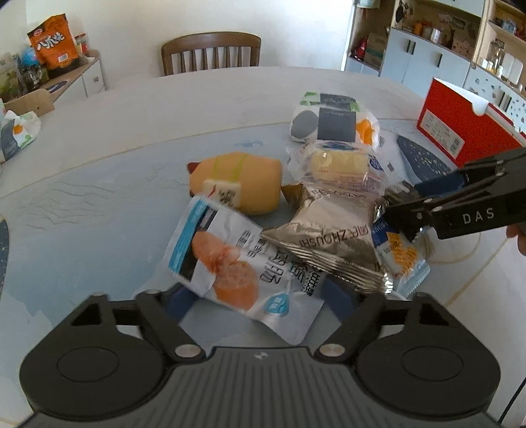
To make the centring error on the red box @ (461, 122) worse, should the camera be rotated right or left? Answer: left
Pushing a blind up over this picture from the bottom, which disappears first: the yellow bun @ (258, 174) or the bread packet @ (218, 253)? Answer: the bread packet
Working up from the photo's lower edge, would the bread packet @ (218, 253) be met sooner than the yellow bun? Answer: yes
